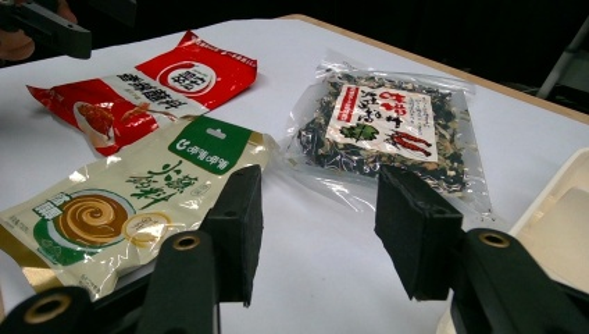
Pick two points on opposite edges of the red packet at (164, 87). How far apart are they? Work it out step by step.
Physical size: about 21.4 cm
Opposite edges: (67, 121), (249, 58)
Apparent size = sqrt((249 - 67)^2 + (121 - 58)^2) = 193 px
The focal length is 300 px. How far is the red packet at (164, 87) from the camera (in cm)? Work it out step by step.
Depth = focal length * physical size / apparent size = 300 * 21.4 / 193 = 33.3 cm
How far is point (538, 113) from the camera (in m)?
0.35
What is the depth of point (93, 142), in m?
0.27
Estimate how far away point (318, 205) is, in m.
0.24
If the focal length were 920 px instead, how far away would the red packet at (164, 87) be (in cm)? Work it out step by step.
Depth = focal length * physical size / apparent size = 920 * 21.4 / 193 = 102.0 cm
